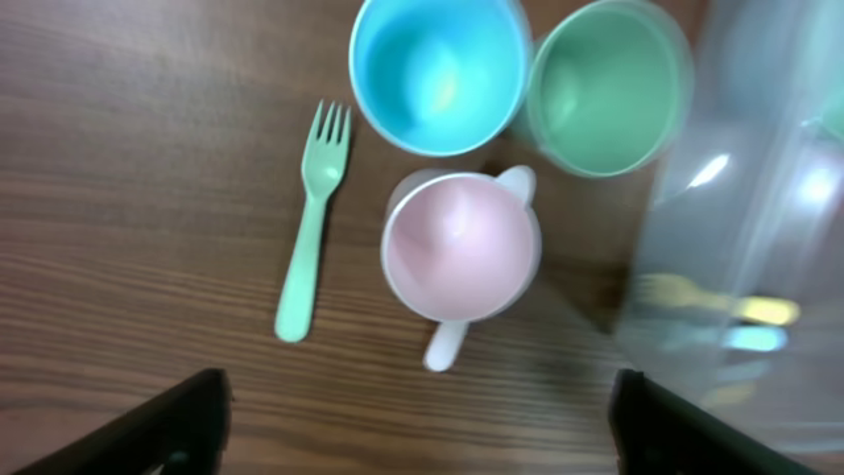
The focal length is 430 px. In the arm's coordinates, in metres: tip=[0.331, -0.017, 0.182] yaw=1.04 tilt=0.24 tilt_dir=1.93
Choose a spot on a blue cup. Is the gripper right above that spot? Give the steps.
Blue cup: at (441, 54)
Spot straight below the gripper: (385, 249)
Error right in the image ≈ 0.038 m
Error up in the image ≈ 0.094 m
Image right, in the arm's axes = (cos(yaw), sin(yaw)) = (cos(1.04), sin(1.04)) = (0.506, 0.862)
Image up, in the arm's axes = (-sin(yaw), cos(yaw)) = (-0.862, 0.506)
Move = error right · image right + error up · image up = 0.038 · (0.506, 0.862) + 0.094 · (-0.862, 0.506) = (-0.062, 0.080) m
Target = tip + move = (0.331, -0.017) + (-0.062, 0.080) = (0.269, 0.063) m
Length of the move = √((-0.062)² + 0.080²) = 0.101 m
Lined up (within 0.02 m)? 0.101 ≥ 0.02, so no
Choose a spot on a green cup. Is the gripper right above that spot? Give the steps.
Green cup: at (602, 114)
Spot straight below the gripper: (385, 249)
Error right in the image ≈ 0.128 m
Error up in the image ≈ 0.063 m
Image right, in the arm's axes = (cos(yaw), sin(yaw)) = (cos(1.04), sin(1.04)) = (0.506, 0.862)
Image up, in the arm's axes = (-sin(yaw), cos(yaw)) = (-0.862, 0.506)
Move = error right · image right + error up · image up = 0.128 · (0.506, 0.862) + 0.063 · (-0.862, 0.506) = (0.010, 0.142) m
Target = tip + move = (0.331, -0.017) + (0.010, 0.142) = (0.341, 0.125) m
Length of the move = √(0.010² + 0.142²) = 0.142 m
Lined up (within 0.02 m)? 0.142 ≥ 0.02, so no
